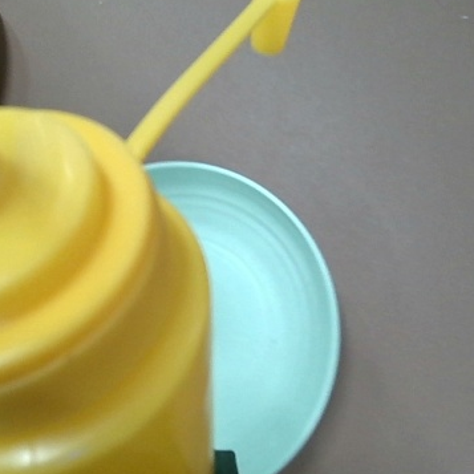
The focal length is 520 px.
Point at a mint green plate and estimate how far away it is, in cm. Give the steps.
Position in the image: (276, 320)
Edges: (226, 170), (296, 453)
Size in pixels = sqrt((296 - 226)^2 + (453 - 170)^2) = 292 px
Real size ≈ 15.8 cm
Depth = focal length * real size / size in pixels = 520 * 15.8 / 292 = 28.1 cm
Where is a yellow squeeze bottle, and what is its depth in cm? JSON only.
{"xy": [3, 287], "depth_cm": 5.1}
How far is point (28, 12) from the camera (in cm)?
37.9
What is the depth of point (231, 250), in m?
0.308
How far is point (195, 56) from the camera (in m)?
0.333
